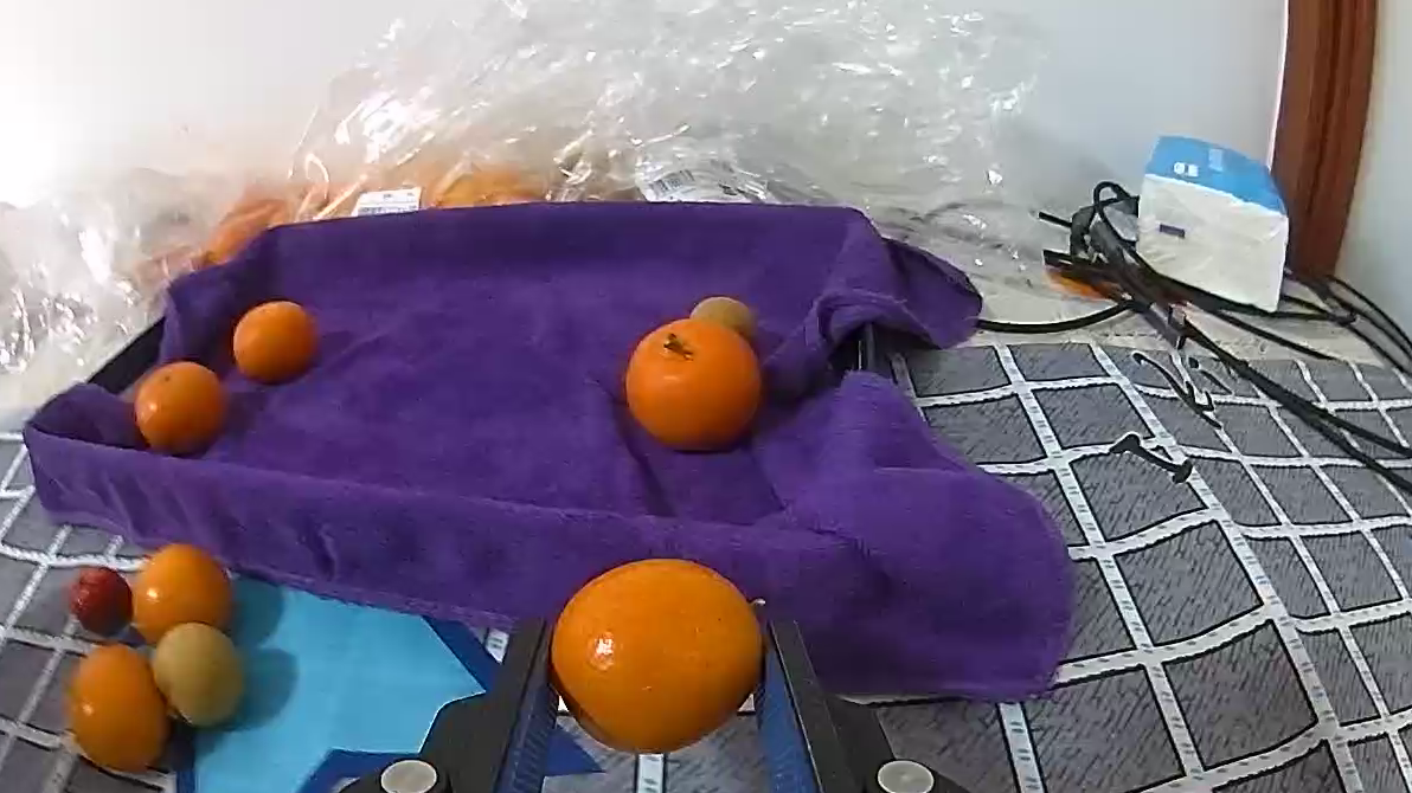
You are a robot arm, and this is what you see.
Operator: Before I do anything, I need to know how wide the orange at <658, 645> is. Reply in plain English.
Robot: To grasp the orange at <658, 645>, the gripper must open about 0.031 meters.
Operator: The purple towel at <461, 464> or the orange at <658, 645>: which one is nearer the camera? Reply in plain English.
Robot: Checking the purple towel at <461, 464> against the orange at <658, 645>, the one with less depth is the orange.
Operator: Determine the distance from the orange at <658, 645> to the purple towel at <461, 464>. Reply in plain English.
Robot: The actual distance between the orange at <658, 645> and the purple towel at <461, 464> is close to 0.150 meters.
